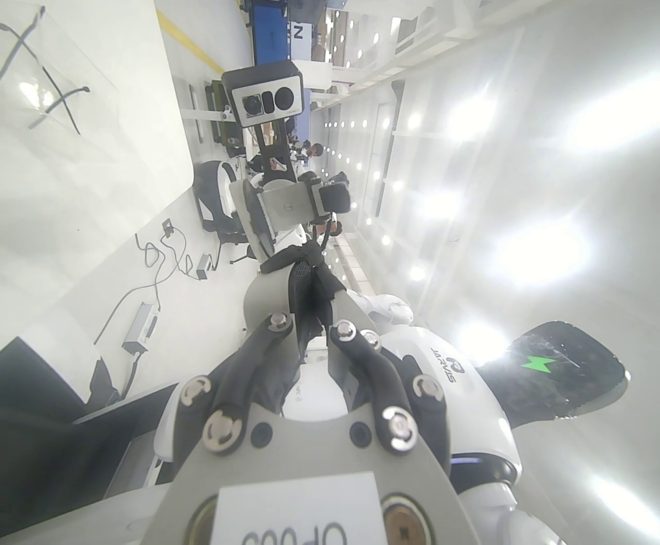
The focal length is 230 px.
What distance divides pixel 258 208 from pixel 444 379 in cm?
42.3

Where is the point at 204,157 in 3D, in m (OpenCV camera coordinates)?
(-1.225, -1.236, 2.505)

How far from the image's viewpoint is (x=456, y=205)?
4.358 metres

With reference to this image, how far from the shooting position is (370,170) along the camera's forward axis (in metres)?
6.601

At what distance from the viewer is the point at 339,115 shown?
6.593 meters

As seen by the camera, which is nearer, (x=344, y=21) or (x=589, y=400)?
(x=589, y=400)

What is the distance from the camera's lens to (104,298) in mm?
1092

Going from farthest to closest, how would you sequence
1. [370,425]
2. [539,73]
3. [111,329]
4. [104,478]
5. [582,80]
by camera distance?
[539,73], [582,80], [111,329], [104,478], [370,425]

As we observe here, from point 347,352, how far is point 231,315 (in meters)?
3.569

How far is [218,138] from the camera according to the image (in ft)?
9.438

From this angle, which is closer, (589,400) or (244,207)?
(244,207)

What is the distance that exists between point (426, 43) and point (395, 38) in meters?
1.267

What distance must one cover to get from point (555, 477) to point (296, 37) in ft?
30.024

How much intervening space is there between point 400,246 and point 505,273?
7.775 feet

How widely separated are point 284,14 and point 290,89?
6735 millimetres

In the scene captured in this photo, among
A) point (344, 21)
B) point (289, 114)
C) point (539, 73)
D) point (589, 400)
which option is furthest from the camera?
point (344, 21)

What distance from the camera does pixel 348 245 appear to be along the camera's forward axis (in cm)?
706.2

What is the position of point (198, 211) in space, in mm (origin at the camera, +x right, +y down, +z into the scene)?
(-1158, -577, 2234)

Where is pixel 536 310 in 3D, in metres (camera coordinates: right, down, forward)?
(3.066, 0.554, 3.220)

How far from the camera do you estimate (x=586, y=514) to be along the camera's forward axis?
3.029 m

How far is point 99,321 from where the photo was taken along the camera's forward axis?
3.489 feet

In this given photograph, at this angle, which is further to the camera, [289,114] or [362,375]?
[289,114]

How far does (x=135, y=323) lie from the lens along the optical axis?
1295 mm
